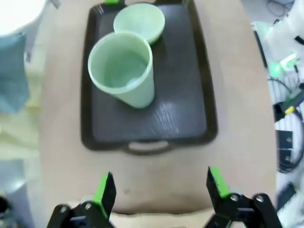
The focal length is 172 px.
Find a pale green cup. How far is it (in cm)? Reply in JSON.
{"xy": [122, 68], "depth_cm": 32.3}
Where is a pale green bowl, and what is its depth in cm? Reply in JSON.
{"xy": [139, 21], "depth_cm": 37.0}
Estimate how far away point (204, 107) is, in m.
0.355
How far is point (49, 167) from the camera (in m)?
0.374
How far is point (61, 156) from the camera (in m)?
0.374
